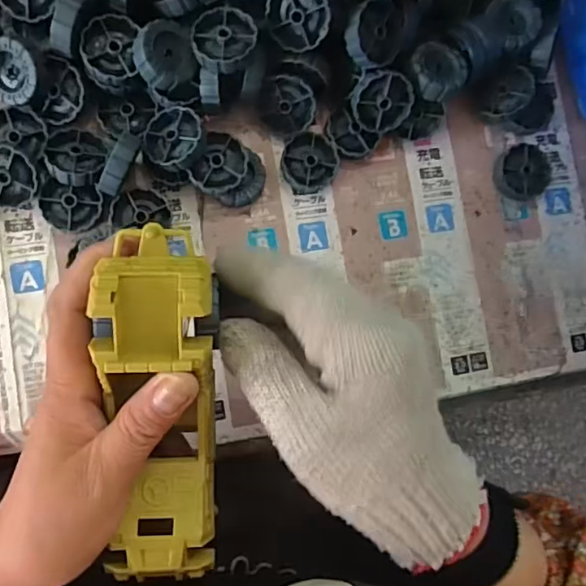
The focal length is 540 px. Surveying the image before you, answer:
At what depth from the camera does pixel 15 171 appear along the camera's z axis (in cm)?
31.8

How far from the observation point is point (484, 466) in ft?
3.625

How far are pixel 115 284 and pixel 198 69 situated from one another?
17.2 cm

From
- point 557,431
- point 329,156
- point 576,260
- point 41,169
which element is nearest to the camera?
point 41,169

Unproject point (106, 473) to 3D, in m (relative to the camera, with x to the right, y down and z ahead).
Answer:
(-0.081, 0.078, 0.226)

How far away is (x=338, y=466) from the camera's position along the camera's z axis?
225mm

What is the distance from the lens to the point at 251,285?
0.820 ft

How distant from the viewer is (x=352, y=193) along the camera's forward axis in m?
0.387

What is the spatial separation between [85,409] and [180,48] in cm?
22.5

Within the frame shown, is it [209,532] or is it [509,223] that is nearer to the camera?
[209,532]

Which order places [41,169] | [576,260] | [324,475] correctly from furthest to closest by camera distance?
[576,260], [41,169], [324,475]

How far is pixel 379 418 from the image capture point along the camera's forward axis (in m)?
0.223

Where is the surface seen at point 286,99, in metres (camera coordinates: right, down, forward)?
(-0.005, -0.127, 0.357)

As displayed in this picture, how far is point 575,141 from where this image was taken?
42.8 centimetres

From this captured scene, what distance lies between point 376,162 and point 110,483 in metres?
0.278

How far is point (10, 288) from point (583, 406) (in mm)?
1117

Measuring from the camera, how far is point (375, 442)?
0.224 m

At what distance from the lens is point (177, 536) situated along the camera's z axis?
249mm

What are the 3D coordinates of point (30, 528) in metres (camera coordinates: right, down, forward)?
(-0.111, 0.100, 0.218)

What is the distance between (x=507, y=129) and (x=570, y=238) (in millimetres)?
93

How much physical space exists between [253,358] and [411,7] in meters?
0.252

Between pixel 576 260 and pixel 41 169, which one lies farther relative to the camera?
pixel 576 260

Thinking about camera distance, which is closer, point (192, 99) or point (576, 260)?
point (192, 99)
